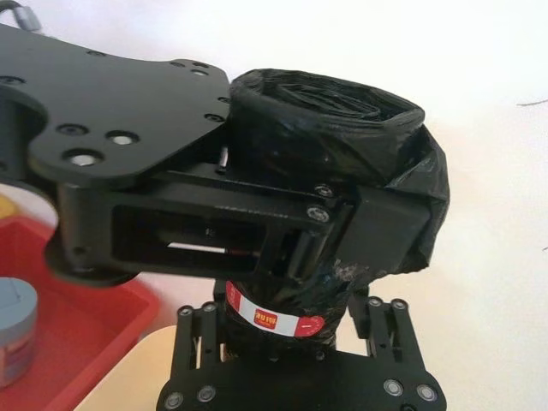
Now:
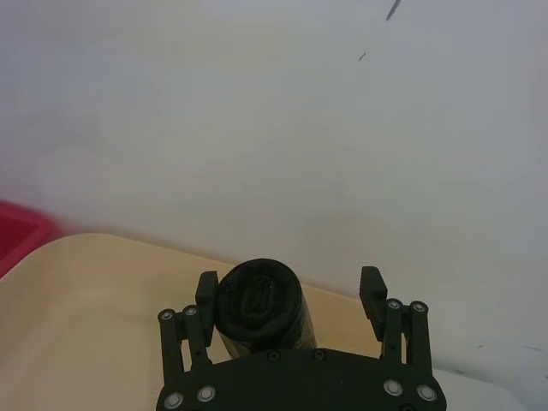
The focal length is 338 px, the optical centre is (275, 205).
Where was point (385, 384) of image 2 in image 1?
on the gripper
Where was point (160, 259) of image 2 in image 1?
hidden
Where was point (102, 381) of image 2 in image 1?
out of view
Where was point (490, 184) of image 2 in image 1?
out of view
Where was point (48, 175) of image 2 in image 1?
hidden
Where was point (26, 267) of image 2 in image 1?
[133, 354]
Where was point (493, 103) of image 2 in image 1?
out of view
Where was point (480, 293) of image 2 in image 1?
out of view
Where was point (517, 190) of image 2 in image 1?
out of view
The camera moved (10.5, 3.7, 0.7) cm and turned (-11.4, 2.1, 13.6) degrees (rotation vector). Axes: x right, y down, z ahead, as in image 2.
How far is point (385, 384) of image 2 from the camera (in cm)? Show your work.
In image 1: it moves with the camera, so can't triangulate
Depth ~ 9.9 cm
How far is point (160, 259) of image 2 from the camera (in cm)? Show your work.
In image 1: hidden, so can't triangulate
Depth ~ 30.5 cm
